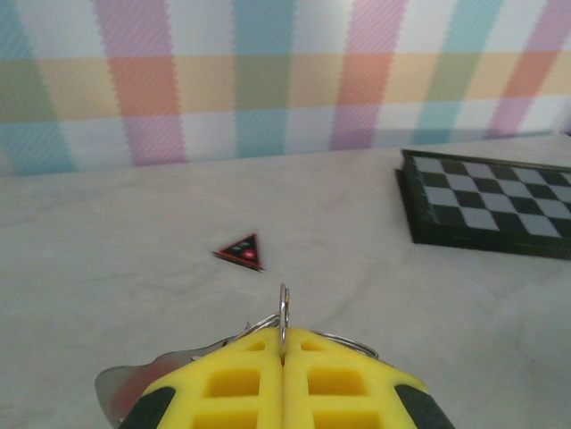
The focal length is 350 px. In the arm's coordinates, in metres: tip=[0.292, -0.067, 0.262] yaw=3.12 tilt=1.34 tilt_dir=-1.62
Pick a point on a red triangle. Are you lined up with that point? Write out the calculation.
Red triangle: pixel (243, 252)
Where the gripper would land if lowered vertically: below the picture
Gap right in the picture ≈ -0.029 m
Gap up in the picture ≈ 0.259 m
Picture right, in the arm's axes = (cos(yaw), sin(yaw)) = (cos(3.12), sin(3.12)) = (-1.000, 0.022)
Picture up, in the arm's axes = (-sin(yaw), cos(yaw)) = (-0.022, -1.000)
Move = gap right * picture right + gap up * picture up = -0.029 * (-1.000, 0.022) + 0.259 * (-0.022, -1.000) = (0.023, -0.260) m
New position = tip + move = (0.292, -0.067) + (0.023, -0.260) = (0.315, -0.327) m
Length of the move = sqrt(0.023^2 + (-0.260)^2) = 0.261 m
Lined up (within 0.02 m)? 0.261 >= 0.02, so no
